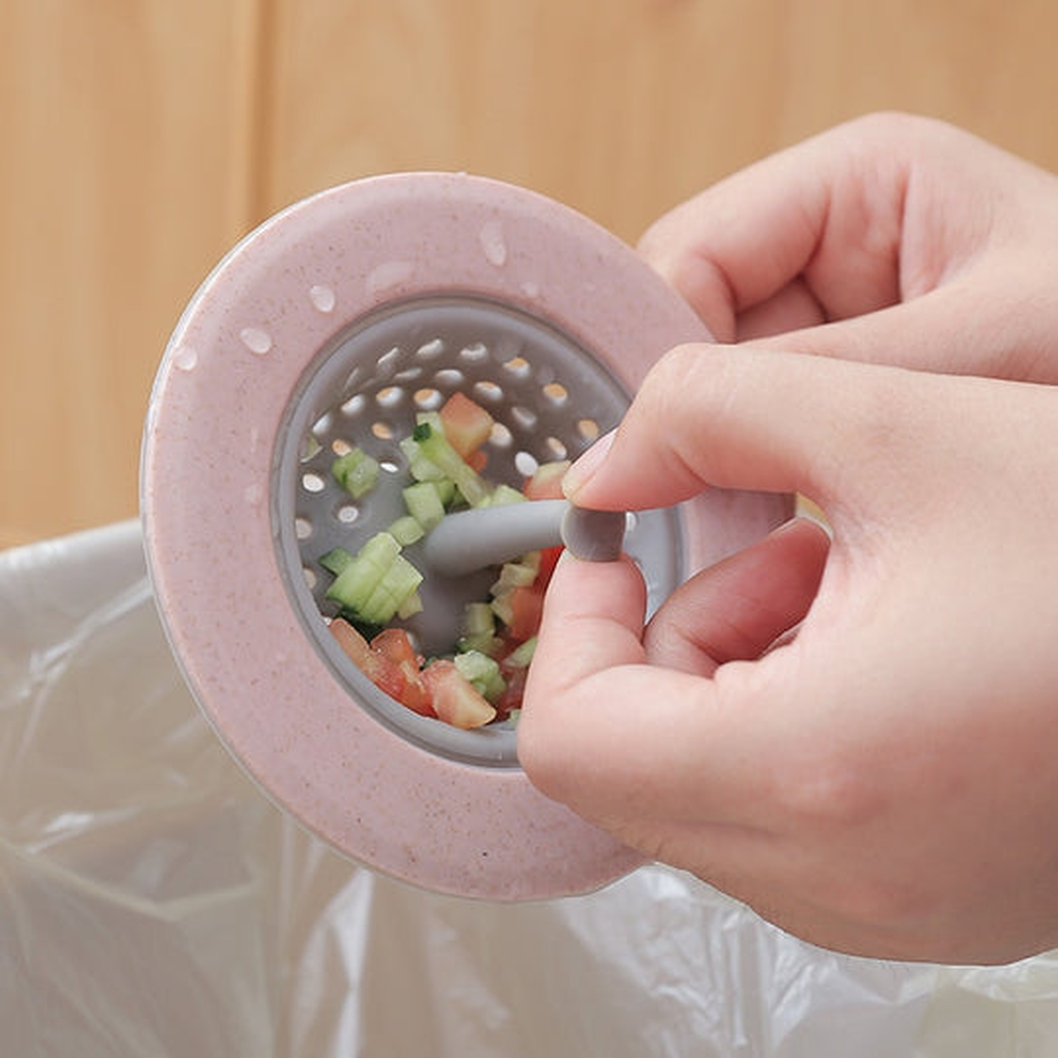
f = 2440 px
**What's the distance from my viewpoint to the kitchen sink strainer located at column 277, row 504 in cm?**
About 35cm.

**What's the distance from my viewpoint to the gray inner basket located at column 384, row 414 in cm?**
About 40cm.

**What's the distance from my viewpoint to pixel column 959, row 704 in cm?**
About 30cm.

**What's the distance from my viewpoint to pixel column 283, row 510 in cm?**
About 35cm.

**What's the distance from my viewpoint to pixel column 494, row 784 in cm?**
About 36cm.

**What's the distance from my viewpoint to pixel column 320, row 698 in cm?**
About 35cm.

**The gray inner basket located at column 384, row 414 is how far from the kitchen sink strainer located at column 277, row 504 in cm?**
About 5cm.

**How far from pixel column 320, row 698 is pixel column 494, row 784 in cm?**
About 3cm.

